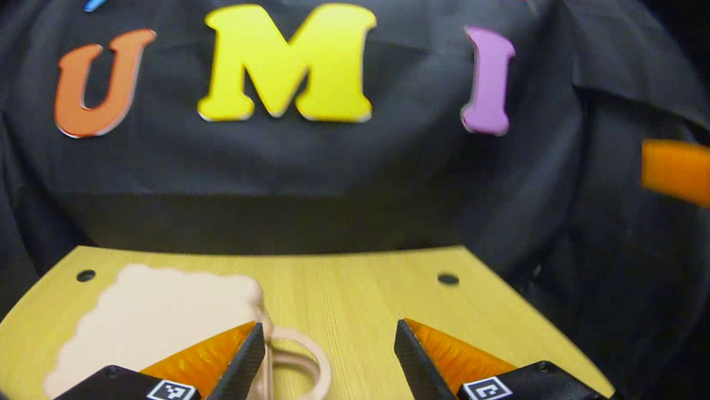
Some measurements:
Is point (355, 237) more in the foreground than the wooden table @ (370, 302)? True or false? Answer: false
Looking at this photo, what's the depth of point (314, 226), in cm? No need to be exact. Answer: Somewhere near 57 centimeters.
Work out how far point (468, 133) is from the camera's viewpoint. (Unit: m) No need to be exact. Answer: 0.56 meters, roughly.
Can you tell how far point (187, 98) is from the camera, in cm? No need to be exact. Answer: About 42 centimeters.
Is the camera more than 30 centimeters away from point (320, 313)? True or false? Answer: true
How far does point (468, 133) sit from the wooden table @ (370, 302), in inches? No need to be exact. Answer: About 18 inches, straight-line.
